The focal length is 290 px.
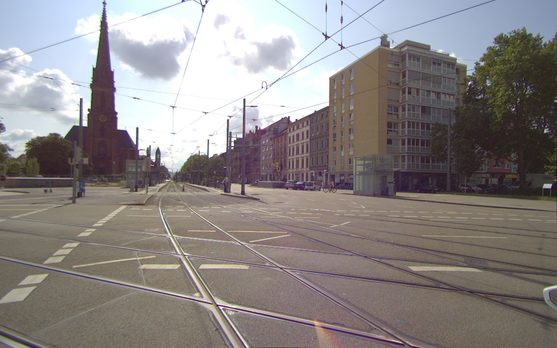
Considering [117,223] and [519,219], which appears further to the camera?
[519,219]

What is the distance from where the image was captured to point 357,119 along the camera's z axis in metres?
51.3

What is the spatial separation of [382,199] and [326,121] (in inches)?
1631

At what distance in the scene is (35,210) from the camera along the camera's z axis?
41.1ft

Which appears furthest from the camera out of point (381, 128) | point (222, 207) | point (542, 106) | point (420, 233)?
point (381, 128)

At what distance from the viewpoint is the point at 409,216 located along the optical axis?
12309 mm

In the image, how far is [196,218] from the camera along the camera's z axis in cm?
1067

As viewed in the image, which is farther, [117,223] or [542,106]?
[542,106]

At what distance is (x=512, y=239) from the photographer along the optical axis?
743 centimetres

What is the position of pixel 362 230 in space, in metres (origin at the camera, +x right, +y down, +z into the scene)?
(2.43, 1.56, 8.45)

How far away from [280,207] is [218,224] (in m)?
6.32

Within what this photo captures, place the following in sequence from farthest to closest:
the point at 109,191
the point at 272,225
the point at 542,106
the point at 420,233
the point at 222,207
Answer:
the point at 542,106, the point at 109,191, the point at 222,207, the point at 272,225, the point at 420,233

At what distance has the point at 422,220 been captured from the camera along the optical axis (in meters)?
10.9

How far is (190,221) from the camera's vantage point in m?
9.95

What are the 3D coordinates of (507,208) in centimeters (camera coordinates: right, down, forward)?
(1325, 183, 1671)

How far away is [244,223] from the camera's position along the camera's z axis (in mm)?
9608

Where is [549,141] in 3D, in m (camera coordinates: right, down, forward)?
(37.96, -4.71, 40.36)

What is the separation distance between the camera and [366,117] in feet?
160

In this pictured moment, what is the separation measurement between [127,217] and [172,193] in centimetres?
1946

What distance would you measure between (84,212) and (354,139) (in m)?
46.2

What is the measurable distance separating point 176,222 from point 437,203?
17.4 meters

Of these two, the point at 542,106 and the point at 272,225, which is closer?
the point at 272,225

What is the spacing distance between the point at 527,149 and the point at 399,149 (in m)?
16.7
